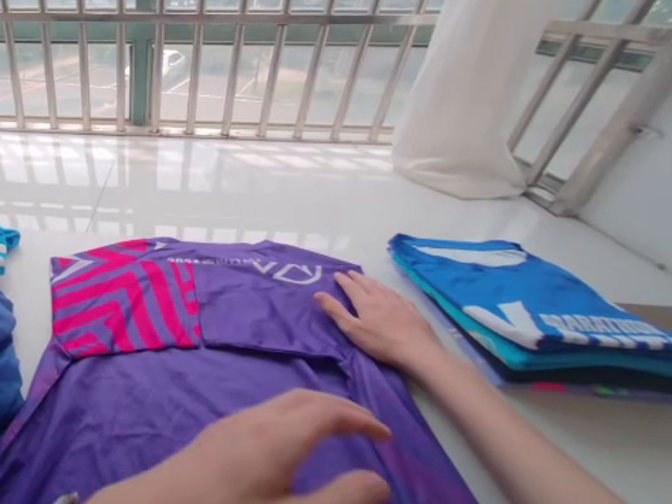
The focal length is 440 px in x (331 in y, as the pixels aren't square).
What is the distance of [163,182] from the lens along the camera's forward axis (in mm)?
1306

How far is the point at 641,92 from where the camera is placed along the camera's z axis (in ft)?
3.137

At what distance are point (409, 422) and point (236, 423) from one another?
244mm

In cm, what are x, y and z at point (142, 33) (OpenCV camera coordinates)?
(-41.5, -69.6, 91.4)

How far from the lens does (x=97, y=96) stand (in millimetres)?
1003

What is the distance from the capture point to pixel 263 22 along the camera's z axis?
97.3cm

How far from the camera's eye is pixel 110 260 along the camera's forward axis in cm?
56.5

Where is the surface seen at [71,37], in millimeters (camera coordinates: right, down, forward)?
(-593, -683, 851)

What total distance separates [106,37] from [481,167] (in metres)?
0.969

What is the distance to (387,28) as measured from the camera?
1123 mm

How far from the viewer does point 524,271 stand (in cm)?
67.3

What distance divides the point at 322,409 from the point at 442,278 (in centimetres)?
36.5

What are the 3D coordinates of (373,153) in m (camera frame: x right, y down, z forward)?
(0.104, -0.333, 1.270)

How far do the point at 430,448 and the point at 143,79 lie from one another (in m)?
1.089

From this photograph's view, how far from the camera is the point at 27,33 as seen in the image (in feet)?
2.643

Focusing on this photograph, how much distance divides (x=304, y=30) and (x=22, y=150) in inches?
35.98

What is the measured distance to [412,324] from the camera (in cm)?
57.1
